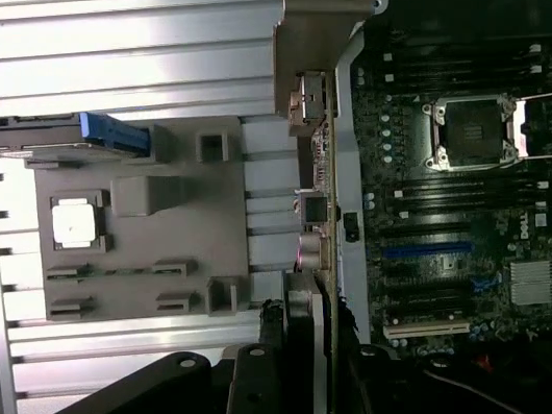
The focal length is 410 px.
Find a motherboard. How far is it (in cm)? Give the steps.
Position in the image: (490, 208)
Opposite edges: (484, 44), (484, 340)
Apparent size = 340 − 44 = 296 px
Real size ≈ 30.7 cm
Depth = focal length × real size ÷ apparent size = 410 × 30.7 ÷ 296 = 42.5 cm
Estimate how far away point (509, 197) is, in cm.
42.2
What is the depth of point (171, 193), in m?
0.38
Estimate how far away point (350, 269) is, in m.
0.27
